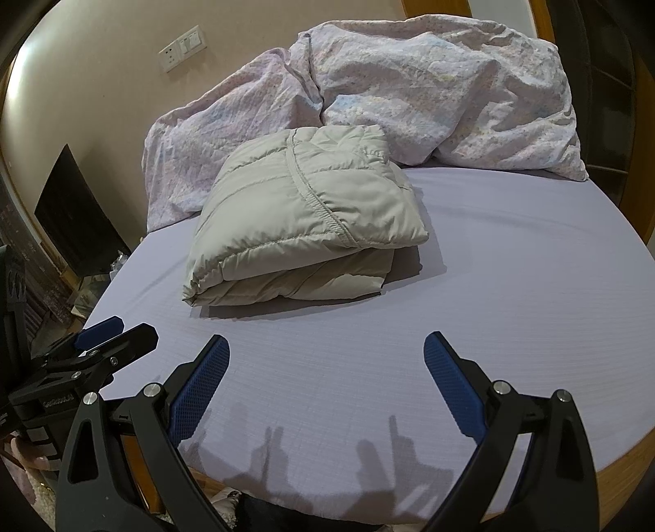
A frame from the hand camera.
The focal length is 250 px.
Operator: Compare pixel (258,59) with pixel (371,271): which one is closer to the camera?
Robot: Pixel (371,271), by the look of it.
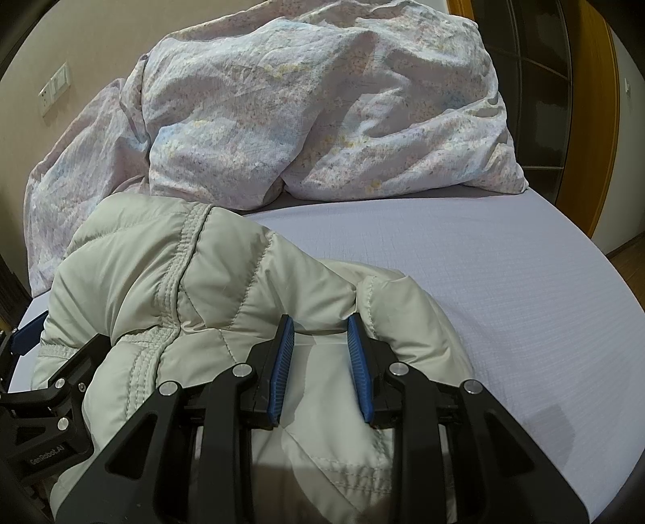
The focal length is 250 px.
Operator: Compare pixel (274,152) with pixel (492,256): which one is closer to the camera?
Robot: Pixel (492,256), by the look of it.
